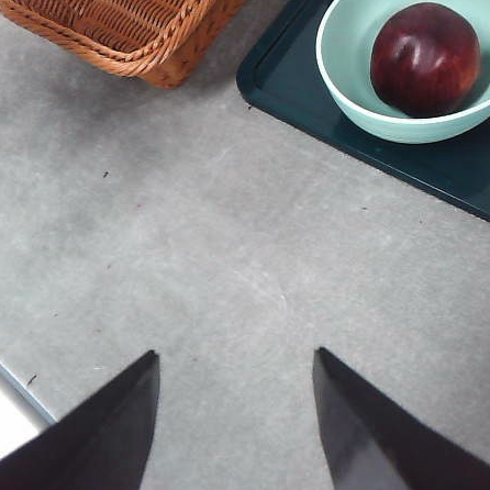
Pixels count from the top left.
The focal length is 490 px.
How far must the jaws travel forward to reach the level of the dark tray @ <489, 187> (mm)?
The forward offset of the dark tray @ <489, 187> from the gripper's fingertips along the approach axis is 184 mm.
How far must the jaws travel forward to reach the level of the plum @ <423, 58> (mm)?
The forward offset of the plum @ <423, 58> from the gripper's fingertips along the approach axis is 192 mm.
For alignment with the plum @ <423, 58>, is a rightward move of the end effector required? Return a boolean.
true
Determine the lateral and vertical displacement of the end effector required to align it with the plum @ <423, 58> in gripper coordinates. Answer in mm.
In gripper coordinates, pointing the fingers straight at the plum @ <423, 58> calls for a shift of 105 mm to the right and 70 mm up.
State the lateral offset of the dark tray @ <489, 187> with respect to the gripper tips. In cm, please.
Centering the tool tip on the dark tray @ <489, 187> calls for a sideways translation of 15.1 cm to the right.
